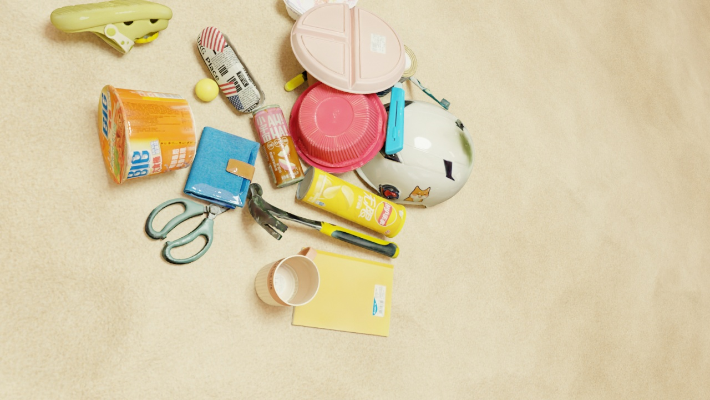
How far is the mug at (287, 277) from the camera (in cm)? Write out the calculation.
Opposite edges: (254, 280), (319, 280)
True span ≈ 11.3 cm
Span in the image = 319 - 254 = 65 px
Focal length ≈ 510 px
Depth = focal length * true span / span in the image = 510 * 11.3 / 65 = 88.7 cm
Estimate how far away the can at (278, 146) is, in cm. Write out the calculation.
Opposite edges: (263, 106), (291, 185)
True span ≈ 15.5 cm
Span in the image = sqrt((291 - 263)^2 + (185 - 106)^2) = 84 px
Depth = focal length * true span / span in the image = 510 * 15.5 / 84 = 94.1 cm
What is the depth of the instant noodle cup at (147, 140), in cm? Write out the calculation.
Opposite edges: (98, 134), (196, 134)
True span ≈ 15.5 cm
Span in the image = 196 - 98 = 98 px
Depth = focal length * true span / span in the image = 510 * 15.5 / 98 = 80.7 cm
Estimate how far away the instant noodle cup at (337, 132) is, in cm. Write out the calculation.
Opposite edges: (288, 127), (386, 127)
True span ≈ 18.4 cm
Span in the image = 386 - 288 = 98 px
Depth = focal length * true span / span in the image = 510 * 18.4 / 98 = 95.8 cm
